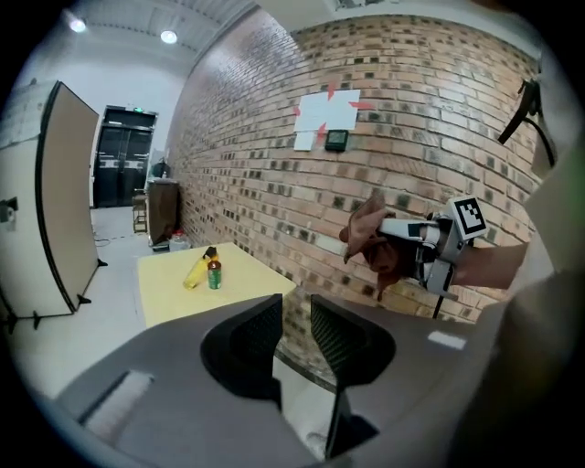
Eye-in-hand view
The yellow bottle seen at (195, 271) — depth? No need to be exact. 44 cm
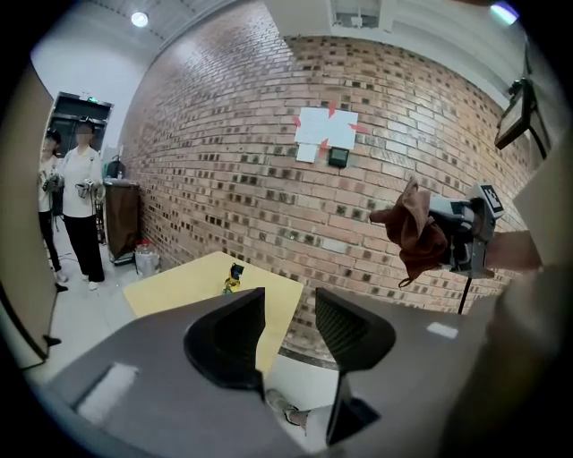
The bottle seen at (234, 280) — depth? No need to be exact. 42 cm
